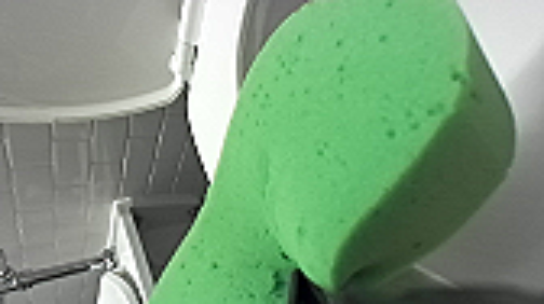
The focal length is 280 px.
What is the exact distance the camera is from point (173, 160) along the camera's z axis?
0.862 m

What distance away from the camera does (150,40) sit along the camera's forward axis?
32.5 cm

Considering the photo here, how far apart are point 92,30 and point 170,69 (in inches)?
3.46

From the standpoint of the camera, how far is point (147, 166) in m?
0.831

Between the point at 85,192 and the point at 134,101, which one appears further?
the point at 85,192

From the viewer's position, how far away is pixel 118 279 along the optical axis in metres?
0.726

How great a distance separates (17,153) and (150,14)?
0.544 meters

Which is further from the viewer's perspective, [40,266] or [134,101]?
[40,266]

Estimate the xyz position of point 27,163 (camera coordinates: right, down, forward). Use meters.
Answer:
(-0.545, 0.020, 0.646)

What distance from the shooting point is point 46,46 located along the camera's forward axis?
0.300 meters

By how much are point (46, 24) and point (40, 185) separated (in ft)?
1.869

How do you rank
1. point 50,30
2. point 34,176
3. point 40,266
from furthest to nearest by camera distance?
point 40,266 > point 34,176 > point 50,30

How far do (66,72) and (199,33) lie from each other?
0.155 m

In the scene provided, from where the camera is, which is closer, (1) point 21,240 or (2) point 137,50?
(2) point 137,50

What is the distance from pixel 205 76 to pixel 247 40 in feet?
0.224

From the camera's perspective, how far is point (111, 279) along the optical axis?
0.736 metres

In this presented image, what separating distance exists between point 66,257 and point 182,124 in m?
0.605

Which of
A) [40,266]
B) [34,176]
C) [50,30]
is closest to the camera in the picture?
[50,30]

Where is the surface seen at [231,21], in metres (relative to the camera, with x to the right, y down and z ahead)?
(-0.033, -0.133, 0.281)

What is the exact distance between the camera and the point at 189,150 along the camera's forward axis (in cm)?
86.5

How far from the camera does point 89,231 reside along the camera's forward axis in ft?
2.922

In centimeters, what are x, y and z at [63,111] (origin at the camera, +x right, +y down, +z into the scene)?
(-23.5, -5.0, 32.8)

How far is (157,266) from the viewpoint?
88.0cm
